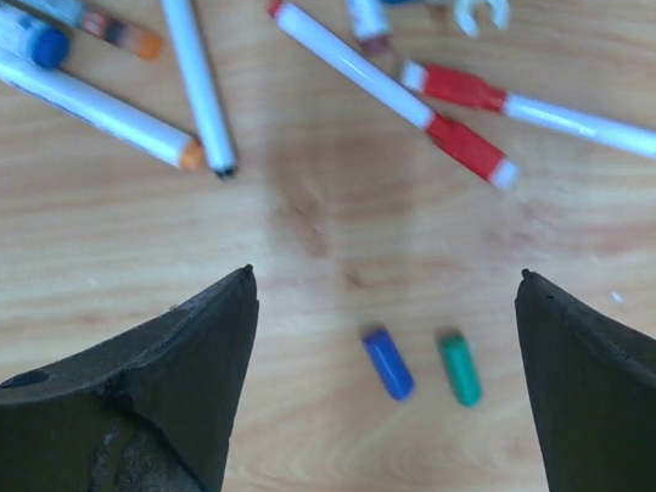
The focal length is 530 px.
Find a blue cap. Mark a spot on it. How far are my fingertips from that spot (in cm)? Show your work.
Where the fingertips would meet: at (387, 282), depth: about 14.9 cm
Blue cap: at (51, 45), depth: about 18.7 cm
Ahead = object depth - fingertip depth = 18.7 - 14.9 = 3.8 cm
Right of the fingertips: about -12.1 cm
Down from the fingertips: about -8.0 cm
Straight-line distance = sqrt(ahead^2 + right^2 + down^2) = sqrt(3.8^2 + (-12.1)^2 + (-8.0)^2) = 15.0 cm
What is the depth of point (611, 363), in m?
0.086
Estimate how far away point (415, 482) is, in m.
0.250
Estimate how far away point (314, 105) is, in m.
0.207
